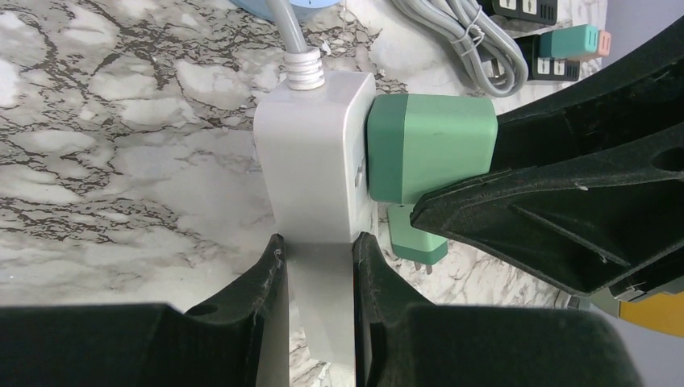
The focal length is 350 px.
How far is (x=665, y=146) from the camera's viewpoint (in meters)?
0.106

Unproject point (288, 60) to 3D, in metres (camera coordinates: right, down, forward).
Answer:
(-0.017, -0.042, 0.105)

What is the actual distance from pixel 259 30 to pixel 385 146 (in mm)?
126

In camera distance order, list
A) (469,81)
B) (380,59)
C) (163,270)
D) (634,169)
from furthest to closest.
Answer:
(469,81) → (380,59) → (163,270) → (634,169)

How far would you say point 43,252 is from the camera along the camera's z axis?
150 mm

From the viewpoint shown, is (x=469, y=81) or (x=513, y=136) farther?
(x=469, y=81)

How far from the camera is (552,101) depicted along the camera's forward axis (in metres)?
0.137

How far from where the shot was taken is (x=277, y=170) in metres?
0.113

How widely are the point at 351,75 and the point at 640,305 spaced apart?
0.592 metres

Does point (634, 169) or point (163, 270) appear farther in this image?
point (163, 270)

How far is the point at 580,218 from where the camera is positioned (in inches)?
5.40

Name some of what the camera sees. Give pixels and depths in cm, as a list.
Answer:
- white socket strip [310, 161]: 10.9 cm

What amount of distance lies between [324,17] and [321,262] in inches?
6.86

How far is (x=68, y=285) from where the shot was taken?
0.515ft

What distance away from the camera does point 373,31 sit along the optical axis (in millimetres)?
261

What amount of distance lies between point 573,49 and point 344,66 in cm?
26.9

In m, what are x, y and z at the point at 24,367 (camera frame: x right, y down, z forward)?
(-0.028, 0.015, 0.031)

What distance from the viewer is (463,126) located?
123 millimetres
